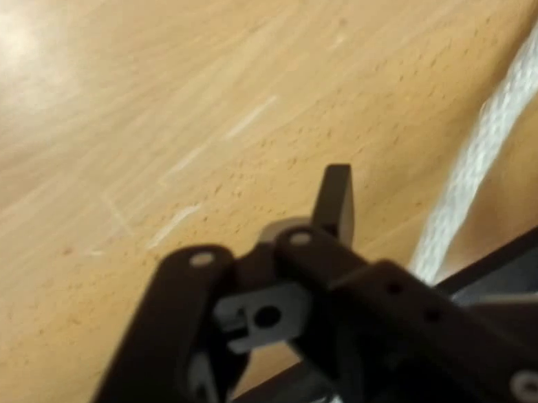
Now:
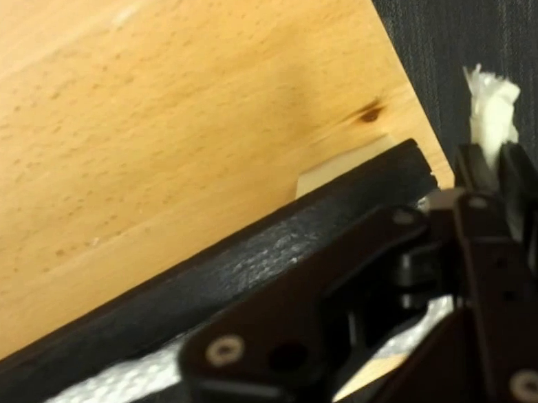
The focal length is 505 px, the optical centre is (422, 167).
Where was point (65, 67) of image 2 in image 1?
[443, 35]
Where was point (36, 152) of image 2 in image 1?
[412, 115]
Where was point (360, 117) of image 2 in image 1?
out of view
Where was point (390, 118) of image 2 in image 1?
out of view
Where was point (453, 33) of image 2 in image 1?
out of view
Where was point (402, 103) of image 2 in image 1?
out of view
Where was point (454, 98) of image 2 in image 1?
out of view
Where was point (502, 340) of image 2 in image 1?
on the gripper
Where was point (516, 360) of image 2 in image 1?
on the gripper
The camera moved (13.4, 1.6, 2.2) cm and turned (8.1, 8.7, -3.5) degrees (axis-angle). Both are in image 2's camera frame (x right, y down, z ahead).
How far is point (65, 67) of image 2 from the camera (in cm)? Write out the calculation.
Match in image 1: (443, 35)
Lens distortion: small
With the camera's turn undone = (443, 35) rotated by (-8.1, -8.7, 3.5) degrees = (372, 108)
Disparity in x = 372 − 65 = 307 px
Pixels from centre = 372 − 422 = -50 px
Depth = (focal length × move right − pixels from centre × move ahead) / disparity = (505 × 13.4 − (-50) × 2.2) / 307 = (6767 − (-110)) / 307 = 6877 / 307 = 22.4 cm
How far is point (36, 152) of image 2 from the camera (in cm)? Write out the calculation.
Match in image 1: (412, 115)
Lens distortion: small
With the camera's turn undone = (412, 115) rotated by (-8.1, -8.7, 3.5) degrees = (336, 184)
Disparity in x = 336 − 36 = 300 px
Pixels from centre = 336 − 422 = -86 px
Depth = (focal length × move right − pixels from centre × move ahead) / disparity = (505 × 13.4 − (-86) × 2.2) / 300 = (6767 − (-189.2)) / 300 = 6956.2 / 300 = 23.2 cm
